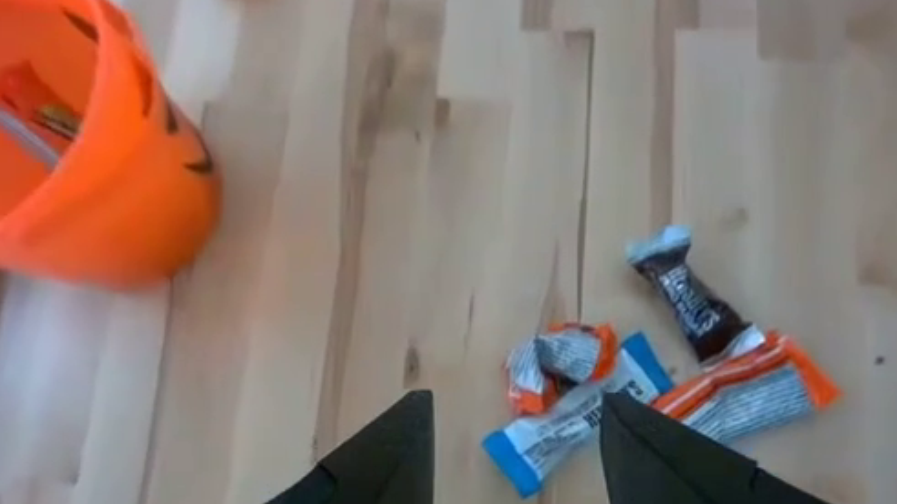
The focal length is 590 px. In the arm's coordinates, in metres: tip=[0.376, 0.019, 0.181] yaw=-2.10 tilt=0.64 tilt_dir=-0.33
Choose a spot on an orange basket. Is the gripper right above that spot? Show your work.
Orange basket: pixel (24, 134)
Spot straight below the gripper: (542, 455)
Offset right in the picture ≈ -0.257 m
Offset up in the picture ≈ 0.158 m
Picture right, in the arm's axes = (cos(yaw), sin(yaw)) = (cos(-2.10), sin(-2.10)) = (-0.505, -0.863)
Picture up, in the arm's axes = (-sin(yaw), cos(yaw)) = (0.863, -0.505)
Move = offset right × picture right + offset up × picture up = -0.257 × (-0.505, -0.863) + 0.158 × (0.863, -0.505) = (0.266, 0.142) m
Goal = tip + move = (0.376, 0.019) + (0.266, 0.142) = (0.642, 0.161) m
Length of the move = √(0.266² + 0.142²) = 0.302 m
Lined up (within 0.02 m)? 0.302 ≥ 0.02, so no
